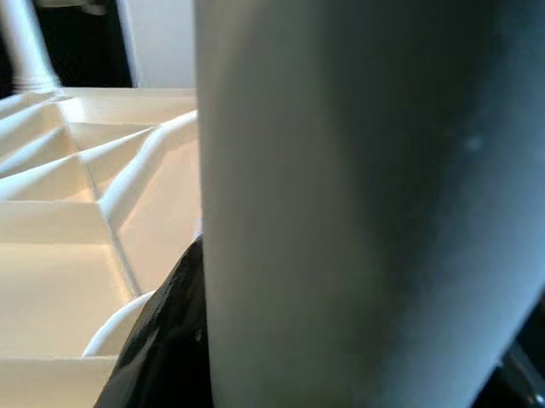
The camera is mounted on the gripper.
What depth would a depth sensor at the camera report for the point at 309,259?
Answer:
roughly 5.5 centimeters
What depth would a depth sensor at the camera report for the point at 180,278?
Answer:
roughly 7.1 centimeters
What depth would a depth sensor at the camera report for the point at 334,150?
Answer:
roughly 4.8 centimeters
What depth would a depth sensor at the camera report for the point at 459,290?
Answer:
roughly 5.3 centimeters
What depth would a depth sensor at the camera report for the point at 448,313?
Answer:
roughly 5.5 centimeters
